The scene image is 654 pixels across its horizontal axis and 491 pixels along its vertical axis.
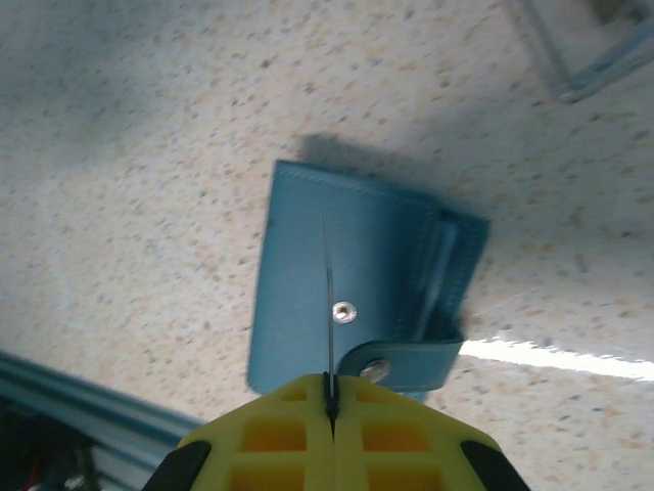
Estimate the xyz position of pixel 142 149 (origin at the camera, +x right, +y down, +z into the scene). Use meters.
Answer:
(-0.101, -0.054, 0.217)

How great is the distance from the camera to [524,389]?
5.67 inches

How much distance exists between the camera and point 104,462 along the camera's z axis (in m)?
0.32

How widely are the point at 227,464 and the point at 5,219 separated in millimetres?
354

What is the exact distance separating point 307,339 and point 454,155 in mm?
92

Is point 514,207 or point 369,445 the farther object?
point 514,207

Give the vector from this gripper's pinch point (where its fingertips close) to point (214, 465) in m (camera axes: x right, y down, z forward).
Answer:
(-0.018, -0.003, -0.035)

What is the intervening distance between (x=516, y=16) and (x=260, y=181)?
0.12m

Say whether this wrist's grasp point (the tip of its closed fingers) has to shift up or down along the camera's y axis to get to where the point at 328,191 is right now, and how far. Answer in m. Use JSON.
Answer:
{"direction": "up", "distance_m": 0.056}

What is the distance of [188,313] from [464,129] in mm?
174

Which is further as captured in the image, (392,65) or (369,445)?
(392,65)

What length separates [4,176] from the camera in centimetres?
29.9

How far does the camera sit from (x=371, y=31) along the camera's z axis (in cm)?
14.4

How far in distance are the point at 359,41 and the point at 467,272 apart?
3.66 inches

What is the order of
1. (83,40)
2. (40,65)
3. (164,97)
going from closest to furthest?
(164,97)
(83,40)
(40,65)

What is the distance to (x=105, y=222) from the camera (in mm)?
248

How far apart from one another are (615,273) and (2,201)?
1.289ft

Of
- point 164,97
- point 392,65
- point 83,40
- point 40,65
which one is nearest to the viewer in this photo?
point 392,65

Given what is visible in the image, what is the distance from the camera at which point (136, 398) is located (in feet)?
0.91

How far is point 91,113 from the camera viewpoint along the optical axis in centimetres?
23.2

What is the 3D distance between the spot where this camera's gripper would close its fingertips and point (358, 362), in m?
0.03

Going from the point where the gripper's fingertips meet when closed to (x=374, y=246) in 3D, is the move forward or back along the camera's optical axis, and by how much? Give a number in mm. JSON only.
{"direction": "forward", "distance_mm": 53}

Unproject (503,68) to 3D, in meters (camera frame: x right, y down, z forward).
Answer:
(0.056, -0.058, 0.126)

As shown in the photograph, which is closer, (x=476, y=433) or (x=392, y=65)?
(x=476, y=433)

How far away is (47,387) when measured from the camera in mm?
342

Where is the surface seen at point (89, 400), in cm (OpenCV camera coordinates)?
(-18.7, 11.8, 31.0)

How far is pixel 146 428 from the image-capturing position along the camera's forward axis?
0.28m
